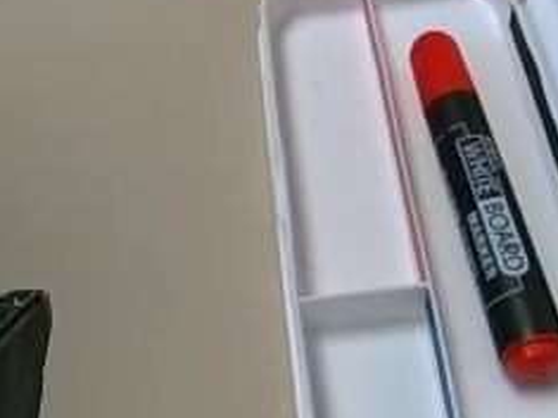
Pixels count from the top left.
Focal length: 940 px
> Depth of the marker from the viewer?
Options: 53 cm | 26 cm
26 cm
